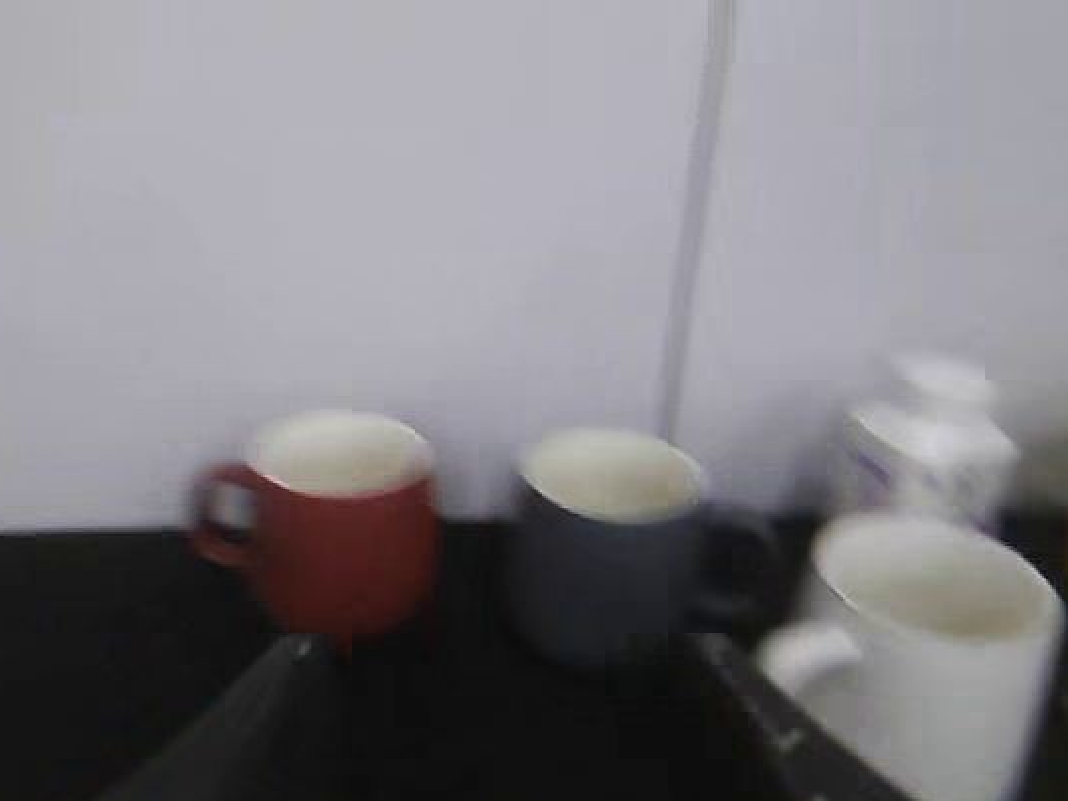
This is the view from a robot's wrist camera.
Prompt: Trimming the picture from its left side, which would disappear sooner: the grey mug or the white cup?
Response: the grey mug

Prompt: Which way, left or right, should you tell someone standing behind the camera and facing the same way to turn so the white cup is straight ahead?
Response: right

